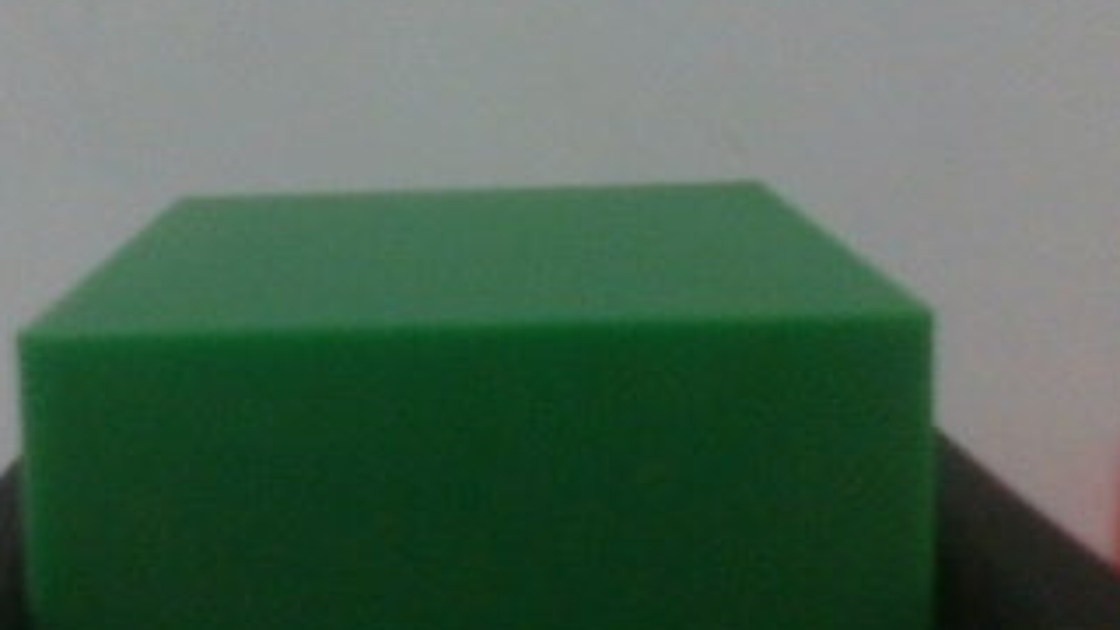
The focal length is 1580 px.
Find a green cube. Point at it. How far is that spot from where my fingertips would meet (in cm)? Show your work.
Where the fingertips would meet: pixel (508, 521), depth ≈ 11.9 cm
Green cube: pixel (477, 463), depth ≈ 9.0 cm
Ahead = object depth − fingertip depth = 9.0 − 11.9 = -2.9 cm
Right of the fingertips ≈ -0.3 cm
Down from the fingertips ≈ -1.0 cm
Straight-line distance = √(ahead² + right² + down²) = √((-2.9)² + (-0.3)² + (-1.0)²) = 3.1 cm
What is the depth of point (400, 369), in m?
0.090
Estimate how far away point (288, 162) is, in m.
0.243
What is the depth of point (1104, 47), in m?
0.241
